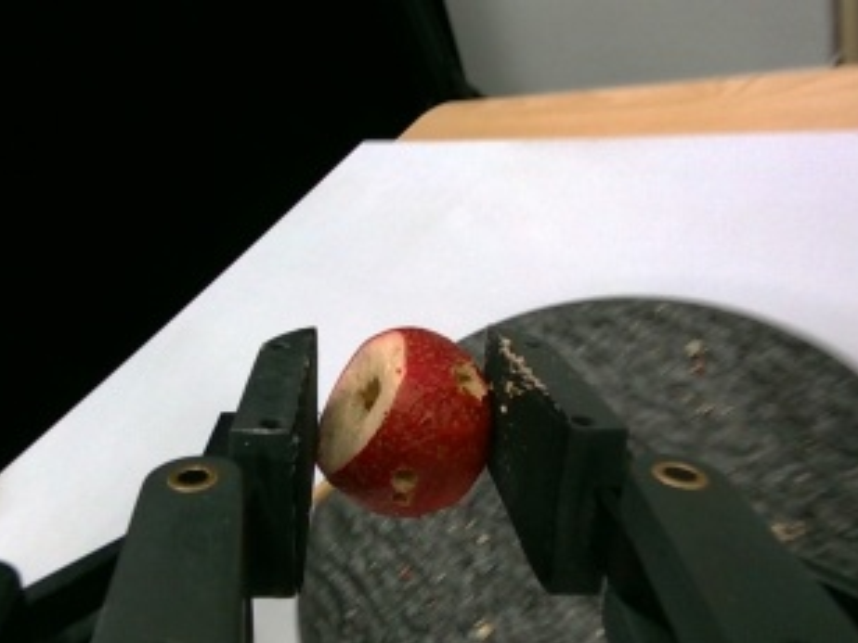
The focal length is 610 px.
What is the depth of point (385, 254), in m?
0.430
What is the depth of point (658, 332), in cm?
24.2
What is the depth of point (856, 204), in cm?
26.0
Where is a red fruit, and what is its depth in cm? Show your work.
Location: (405, 410)
Endpoints: (357, 502), (459, 349)
Apparent size = √((459 − 357)² + (502 − 349)²) = 184 px
Physical size ≈ 2.9 cm
Distance from the camera = focal length × physical size ÷ apparent size = 610 × 2.9 ÷ 184 = 9.6 cm
